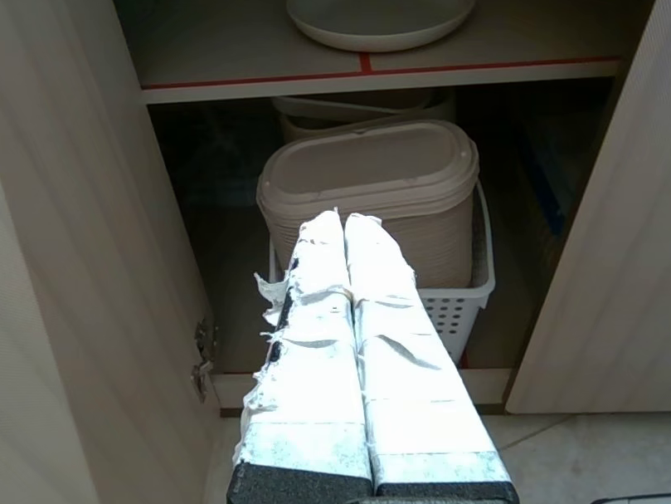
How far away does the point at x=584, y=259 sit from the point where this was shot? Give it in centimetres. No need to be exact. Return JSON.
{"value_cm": 53}
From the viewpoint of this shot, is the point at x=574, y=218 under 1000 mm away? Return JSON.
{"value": true}
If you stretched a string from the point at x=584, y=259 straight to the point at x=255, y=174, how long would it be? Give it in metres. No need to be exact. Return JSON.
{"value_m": 0.70}
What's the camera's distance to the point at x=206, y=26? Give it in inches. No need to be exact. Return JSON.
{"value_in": 25}
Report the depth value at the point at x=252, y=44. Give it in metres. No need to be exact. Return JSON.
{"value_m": 0.58}
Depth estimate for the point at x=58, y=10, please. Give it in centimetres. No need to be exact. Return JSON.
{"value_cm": 37}
